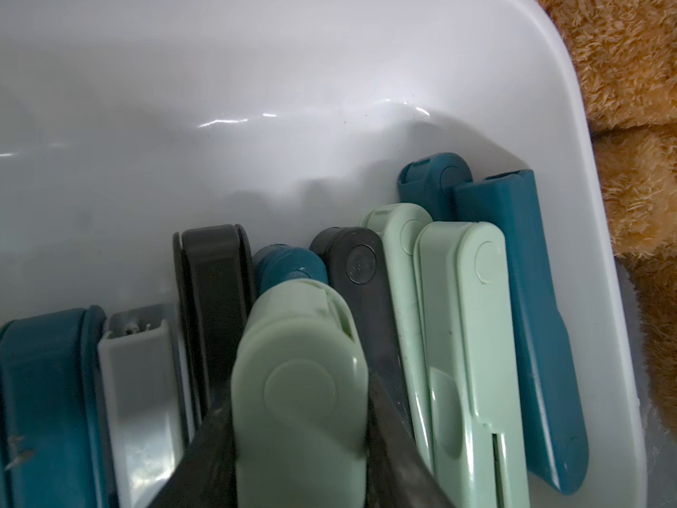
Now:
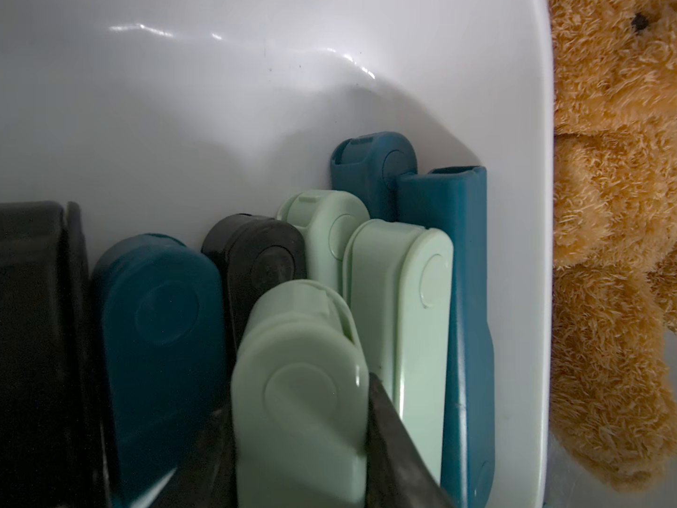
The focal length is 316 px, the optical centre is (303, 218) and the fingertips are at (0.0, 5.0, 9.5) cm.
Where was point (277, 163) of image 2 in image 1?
[357, 188]
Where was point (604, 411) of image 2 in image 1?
out of view
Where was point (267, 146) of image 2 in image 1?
[348, 177]
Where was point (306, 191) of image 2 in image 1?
[381, 206]
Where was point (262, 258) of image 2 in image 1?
[352, 256]
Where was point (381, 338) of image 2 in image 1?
[448, 309]
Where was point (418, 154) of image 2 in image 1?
[472, 166]
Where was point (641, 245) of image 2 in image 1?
out of view
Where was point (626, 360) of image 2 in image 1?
out of view
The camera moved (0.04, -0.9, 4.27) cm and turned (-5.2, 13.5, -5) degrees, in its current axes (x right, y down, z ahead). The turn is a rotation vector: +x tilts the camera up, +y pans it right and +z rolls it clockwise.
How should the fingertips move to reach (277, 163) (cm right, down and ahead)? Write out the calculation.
Same point in image 1: (357, 188)
Lens distortion: small
Corrected for the turn = (357, 188) rotated by (5.2, -13.5, 5) degrees = (286, 161)
Shift in x = 286 - 277 = 9 px, too small to triangulate
Depth: about 12.5 cm
Right of the camera: about -1.0 cm
Down from the camera: about -2.0 cm
From the fingertips = (right, down, depth) - fingertips = (-1.0, -2.0, 12.5) - (0.0, 5.0, 9.5) = (-1.0, -7.0, 3.0) cm
Between the fingers? no
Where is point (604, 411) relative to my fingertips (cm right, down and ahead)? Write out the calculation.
Same point in image 1: out of view, so can't triangulate
Depth: about 18.9 cm
Right of the camera: about 18.0 cm
Down from the camera: about 10.8 cm
From the fingertips = (right, down, depth) - fingertips = (18.0, 10.8, 18.9) - (0.0, 5.0, 9.5) = (18.0, 5.8, 9.4) cm
Between the fingers? no
